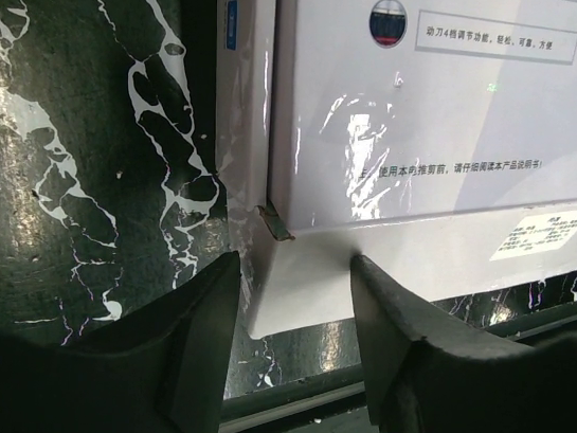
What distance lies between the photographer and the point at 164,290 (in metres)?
0.208

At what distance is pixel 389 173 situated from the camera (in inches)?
5.46

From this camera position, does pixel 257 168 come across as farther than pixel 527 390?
Yes

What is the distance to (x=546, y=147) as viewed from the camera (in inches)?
6.42

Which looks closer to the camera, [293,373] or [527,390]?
[527,390]

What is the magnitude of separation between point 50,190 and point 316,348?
0.177 m

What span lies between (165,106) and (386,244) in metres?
0.106

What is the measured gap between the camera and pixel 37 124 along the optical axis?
0.520 ft

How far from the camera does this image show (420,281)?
0.567ft

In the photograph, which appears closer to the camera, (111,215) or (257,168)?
(257,168)

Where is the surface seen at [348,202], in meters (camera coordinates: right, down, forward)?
(0.020, -0.005, 0.138)

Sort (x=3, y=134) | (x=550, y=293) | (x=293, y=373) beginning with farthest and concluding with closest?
(x=550, y=293) → (x=293, y=373) → (x=3, y=134)

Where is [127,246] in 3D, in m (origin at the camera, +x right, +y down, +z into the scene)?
(-0.074, 0.014, 0.191)

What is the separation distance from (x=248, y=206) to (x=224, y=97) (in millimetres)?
48

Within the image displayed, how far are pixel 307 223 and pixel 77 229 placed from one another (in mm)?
107

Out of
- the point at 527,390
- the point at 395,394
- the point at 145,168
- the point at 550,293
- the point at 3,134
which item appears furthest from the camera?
the point at 550,293

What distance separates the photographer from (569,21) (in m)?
0.146

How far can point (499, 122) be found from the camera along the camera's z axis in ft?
0.489

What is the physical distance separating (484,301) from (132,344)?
0.308 m

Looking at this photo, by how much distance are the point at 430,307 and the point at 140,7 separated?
147 mm

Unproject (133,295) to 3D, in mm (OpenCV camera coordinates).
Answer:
(-75, 39, 203)

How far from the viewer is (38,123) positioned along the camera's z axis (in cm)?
15.8

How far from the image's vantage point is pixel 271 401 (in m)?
0.273
